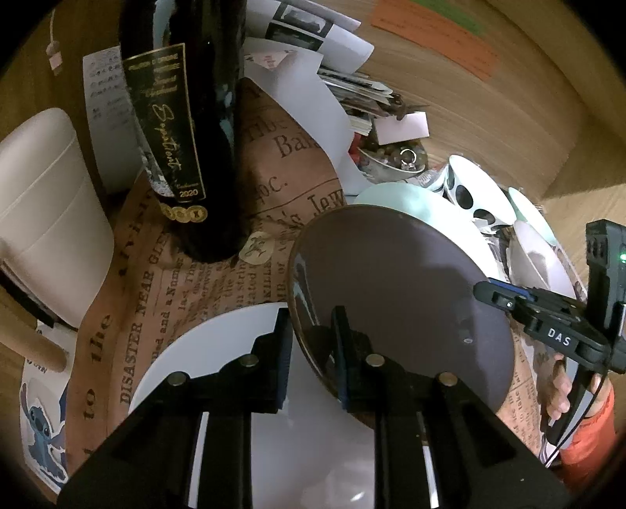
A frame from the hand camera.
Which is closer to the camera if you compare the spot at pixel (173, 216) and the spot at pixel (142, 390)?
spot at pixel (142, 390)

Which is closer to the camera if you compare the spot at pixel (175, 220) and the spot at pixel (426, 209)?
spot at pixel (175, 220)

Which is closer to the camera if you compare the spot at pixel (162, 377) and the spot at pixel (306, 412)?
spot at pixel (162, 377)

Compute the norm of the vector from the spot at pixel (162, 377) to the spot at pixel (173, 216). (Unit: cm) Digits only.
10.2

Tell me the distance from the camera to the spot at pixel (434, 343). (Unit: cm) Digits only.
15.2

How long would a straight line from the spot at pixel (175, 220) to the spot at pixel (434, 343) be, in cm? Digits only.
20.5

